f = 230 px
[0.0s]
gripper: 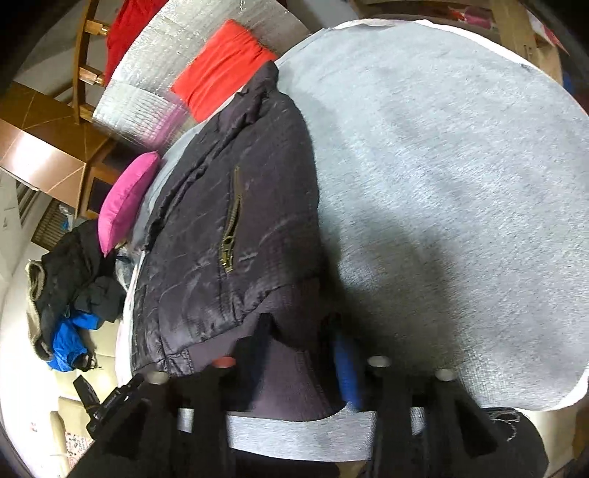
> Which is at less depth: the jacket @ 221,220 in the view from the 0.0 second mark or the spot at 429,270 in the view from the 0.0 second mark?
the spot at 429,270 in the view from the 0.0 second mark
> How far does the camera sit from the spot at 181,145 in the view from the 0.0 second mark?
around 612 mm
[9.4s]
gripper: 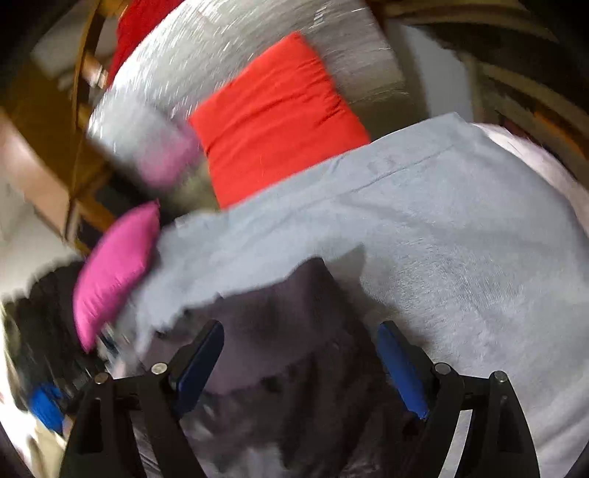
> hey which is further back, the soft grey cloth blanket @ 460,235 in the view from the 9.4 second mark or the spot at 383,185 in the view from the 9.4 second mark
the spot at 383,185 in the view from the 9.4 second mark
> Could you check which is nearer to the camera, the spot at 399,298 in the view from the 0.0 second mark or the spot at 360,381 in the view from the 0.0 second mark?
the spot at 360,381 in the view from the 0.0 second mark
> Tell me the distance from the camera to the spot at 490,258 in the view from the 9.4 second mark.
around 150 mm
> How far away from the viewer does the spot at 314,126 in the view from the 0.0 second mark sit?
around 213 mm
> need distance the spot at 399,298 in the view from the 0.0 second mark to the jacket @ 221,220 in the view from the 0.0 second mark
around 187 mm
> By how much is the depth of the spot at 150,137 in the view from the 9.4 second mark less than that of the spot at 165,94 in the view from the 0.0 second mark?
139 mm
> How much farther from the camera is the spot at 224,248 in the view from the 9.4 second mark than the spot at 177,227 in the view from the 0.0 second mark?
85 mm
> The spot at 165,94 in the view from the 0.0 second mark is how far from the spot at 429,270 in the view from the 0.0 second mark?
around 1157 mm
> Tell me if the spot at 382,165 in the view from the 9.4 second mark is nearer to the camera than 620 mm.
yes
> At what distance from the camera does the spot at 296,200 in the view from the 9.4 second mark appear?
around 362 mm
